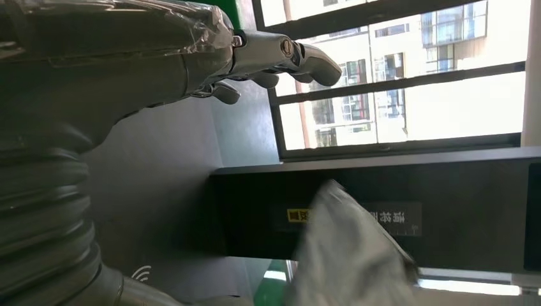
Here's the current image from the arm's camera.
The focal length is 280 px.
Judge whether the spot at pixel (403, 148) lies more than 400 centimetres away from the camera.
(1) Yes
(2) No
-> 2
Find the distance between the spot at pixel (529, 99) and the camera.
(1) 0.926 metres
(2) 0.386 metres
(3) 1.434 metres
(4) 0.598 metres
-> 3
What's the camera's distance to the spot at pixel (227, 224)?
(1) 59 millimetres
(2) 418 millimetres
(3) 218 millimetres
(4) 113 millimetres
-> 2
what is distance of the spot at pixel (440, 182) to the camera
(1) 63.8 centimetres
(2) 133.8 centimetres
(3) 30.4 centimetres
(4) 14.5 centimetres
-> 3
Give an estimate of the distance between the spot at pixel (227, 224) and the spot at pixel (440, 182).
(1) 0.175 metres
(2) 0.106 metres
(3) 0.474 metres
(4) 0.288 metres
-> 4
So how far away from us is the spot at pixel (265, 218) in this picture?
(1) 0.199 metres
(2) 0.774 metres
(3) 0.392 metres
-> 3
